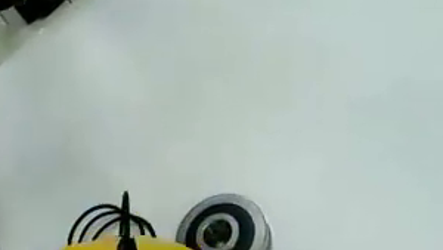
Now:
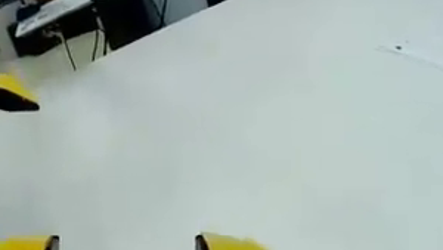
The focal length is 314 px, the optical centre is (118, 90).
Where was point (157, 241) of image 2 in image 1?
[184, 155]
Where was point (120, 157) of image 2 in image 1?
[127, 70]
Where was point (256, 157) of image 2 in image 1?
[286, 30]
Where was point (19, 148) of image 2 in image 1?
[22, 95]
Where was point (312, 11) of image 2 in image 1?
out of view
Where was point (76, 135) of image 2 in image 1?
[77, 63]
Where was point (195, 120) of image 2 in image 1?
[205, 10]
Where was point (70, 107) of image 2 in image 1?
[73, 38]
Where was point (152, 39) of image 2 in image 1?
out of view
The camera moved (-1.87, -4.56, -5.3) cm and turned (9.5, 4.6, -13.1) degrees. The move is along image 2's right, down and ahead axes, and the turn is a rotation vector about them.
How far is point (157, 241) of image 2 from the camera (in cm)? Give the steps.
Match in image 1: (184, 155)
Lens distortion: too large to triangulate
Depth ≈ 23.1 cm
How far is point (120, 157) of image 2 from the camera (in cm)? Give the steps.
Match in image 1: (127, 70)
Lens distortion: small
Corrected for the turn = (127, 70) rotated by (-9.5, -4.6, 13.1) degrees = (100, 121)
Disparity in y = 121 - 157 = -36 px
Pixels from centre = 121 - 90 = 31 px
Depth = (focal length × move down - pixels from centre × move ahead) / disparity = (314 × (-4.56) - 31 × (-5.3)) / (-36) = (-1431.84 - (-164.3)) / (-36) = -1267.54 / (-36) = 35.2 cm
